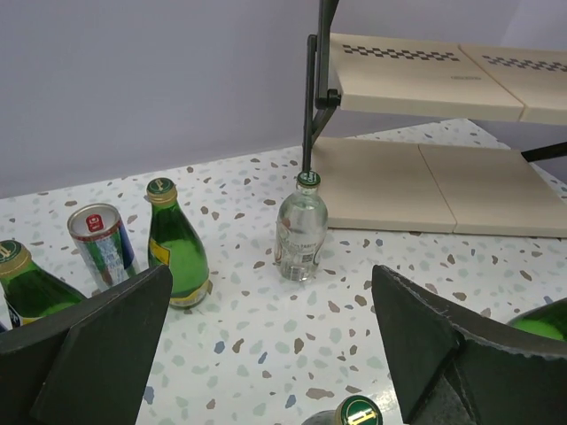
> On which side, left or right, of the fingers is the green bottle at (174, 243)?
Measured against the claw, the green bottle at (174, 243) lies left.
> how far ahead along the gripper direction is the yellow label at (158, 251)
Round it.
In the pointing direction, the distance still to close between the jaws and the yellow label at (158, 251) is 14 centimeters.
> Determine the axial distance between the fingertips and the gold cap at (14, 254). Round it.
The gripper's remaining advance to be level with the gold cap at (14, 254) is 8 centimeters.
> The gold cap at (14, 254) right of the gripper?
no
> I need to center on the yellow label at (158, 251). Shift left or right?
Aligning the TCP with the yellow label at (158, 251) requires a shift to the left.
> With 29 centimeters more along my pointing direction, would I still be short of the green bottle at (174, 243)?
no
